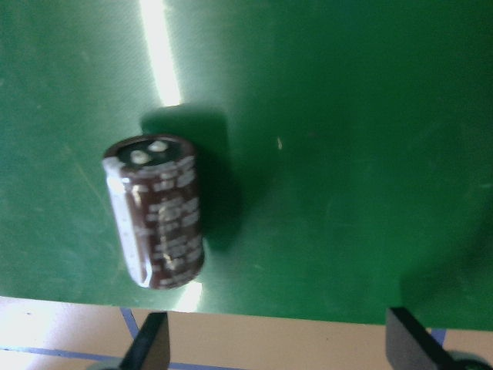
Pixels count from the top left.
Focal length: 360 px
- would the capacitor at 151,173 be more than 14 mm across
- yes
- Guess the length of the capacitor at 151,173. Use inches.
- Around 2.1 in long.
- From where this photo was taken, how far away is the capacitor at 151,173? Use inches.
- Somewhere near 4.2 in.
